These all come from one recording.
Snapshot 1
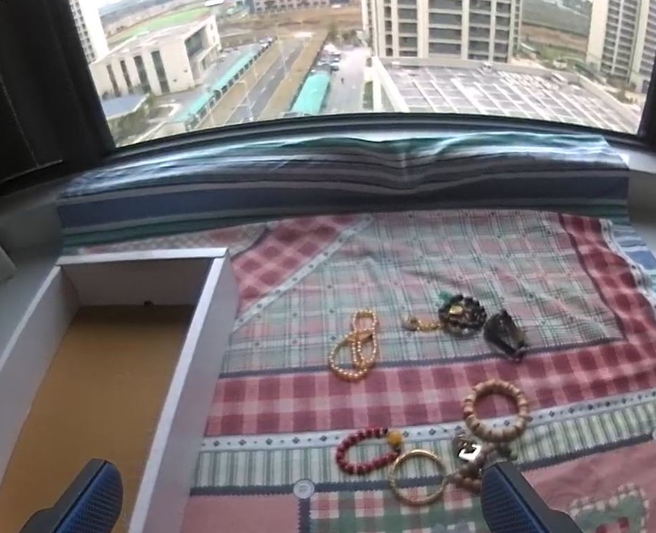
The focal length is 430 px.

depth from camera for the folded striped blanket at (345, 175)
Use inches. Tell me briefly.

Roughly 29.7 in.

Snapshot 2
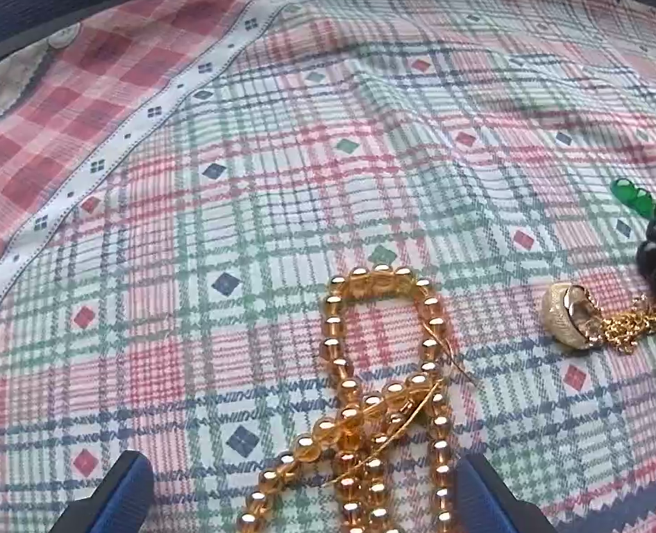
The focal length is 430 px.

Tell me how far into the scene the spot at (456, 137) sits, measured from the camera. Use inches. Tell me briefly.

Close to 6.6 in.

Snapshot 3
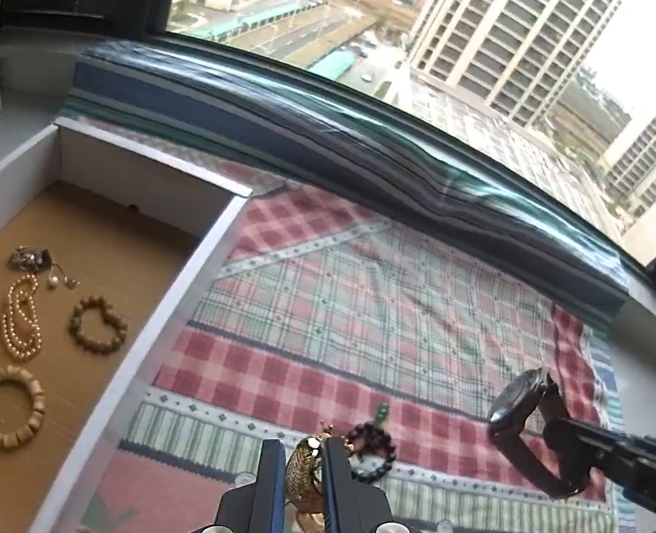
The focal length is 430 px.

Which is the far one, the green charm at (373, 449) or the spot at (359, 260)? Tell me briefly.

The spot at (359, 260).

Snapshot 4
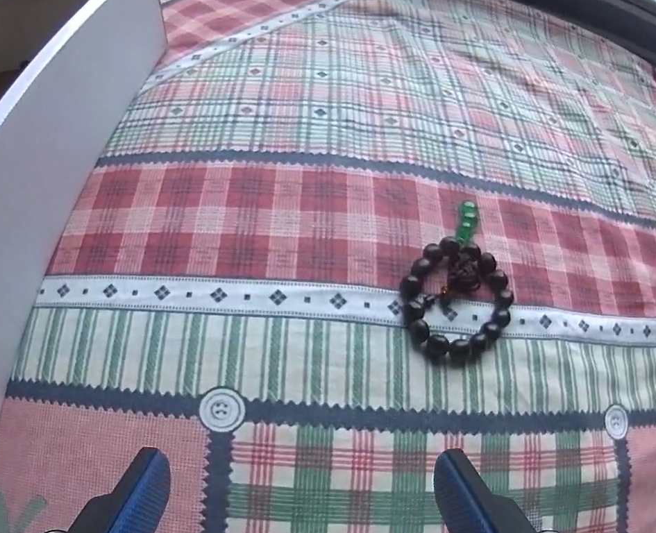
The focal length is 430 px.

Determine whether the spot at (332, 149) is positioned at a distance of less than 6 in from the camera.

Nope

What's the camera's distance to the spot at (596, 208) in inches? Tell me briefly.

11.5 in.

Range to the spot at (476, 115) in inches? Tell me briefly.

The camera is 12.7 in from the spot at (476, 115).

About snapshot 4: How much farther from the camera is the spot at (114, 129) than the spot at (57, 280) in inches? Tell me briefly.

Looks like 2.3 in.

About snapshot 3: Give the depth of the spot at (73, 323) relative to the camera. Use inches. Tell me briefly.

Its depth is about 16.0 in.

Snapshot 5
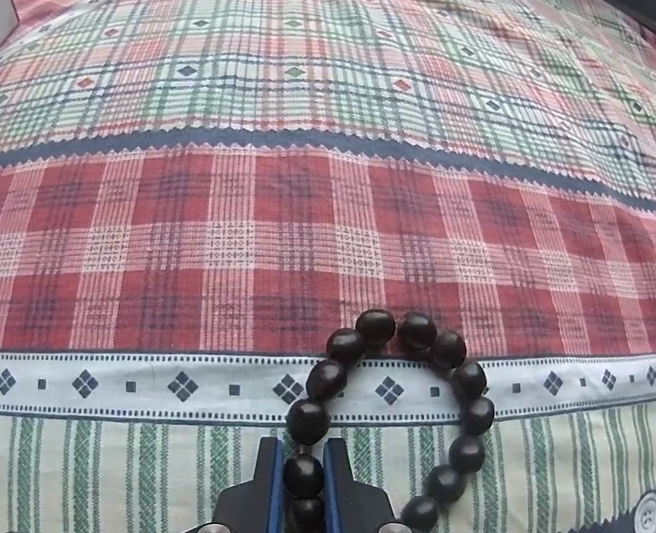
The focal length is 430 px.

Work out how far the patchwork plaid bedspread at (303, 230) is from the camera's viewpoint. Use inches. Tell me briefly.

Close to 6.0 in.

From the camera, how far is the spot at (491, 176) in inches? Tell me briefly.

The depth is 7.2 in.

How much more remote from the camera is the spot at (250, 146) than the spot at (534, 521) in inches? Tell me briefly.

Estimated 2.0 in.

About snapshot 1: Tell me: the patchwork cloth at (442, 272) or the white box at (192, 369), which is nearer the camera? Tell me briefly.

The white box is closer.

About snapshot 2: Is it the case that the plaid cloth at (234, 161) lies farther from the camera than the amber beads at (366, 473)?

Yep

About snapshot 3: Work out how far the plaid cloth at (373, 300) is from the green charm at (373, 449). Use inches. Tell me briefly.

Somewhere around 8.7 in.

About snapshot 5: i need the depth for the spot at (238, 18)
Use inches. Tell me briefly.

Looks like 8.4 in.

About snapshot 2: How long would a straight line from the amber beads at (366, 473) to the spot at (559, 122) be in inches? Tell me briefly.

About 6.9 in apart.

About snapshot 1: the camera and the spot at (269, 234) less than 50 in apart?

Yep

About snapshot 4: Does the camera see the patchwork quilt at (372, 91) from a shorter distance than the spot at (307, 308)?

Nope

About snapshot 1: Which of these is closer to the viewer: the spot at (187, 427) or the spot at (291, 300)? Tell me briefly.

The spot at (187, 427) is closer.

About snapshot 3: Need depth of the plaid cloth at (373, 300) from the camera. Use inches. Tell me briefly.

It's roughly 24.0 in from the lens.

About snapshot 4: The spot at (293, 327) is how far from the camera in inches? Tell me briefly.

Roughly 8.8 in from the viewpoint.

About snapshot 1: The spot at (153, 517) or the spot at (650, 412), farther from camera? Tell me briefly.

The spot at (650, 412) is more distant.

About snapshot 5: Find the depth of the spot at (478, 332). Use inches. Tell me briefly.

I'd estimate 5.7 in.

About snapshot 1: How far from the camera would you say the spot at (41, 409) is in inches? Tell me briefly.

It's 19.8 in away.

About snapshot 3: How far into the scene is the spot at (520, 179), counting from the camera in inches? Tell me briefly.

Depth: 32.3 in.

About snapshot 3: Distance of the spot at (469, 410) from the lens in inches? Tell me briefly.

I'd say 21.5 in.

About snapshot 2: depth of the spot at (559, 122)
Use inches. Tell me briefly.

6.9 in or so.

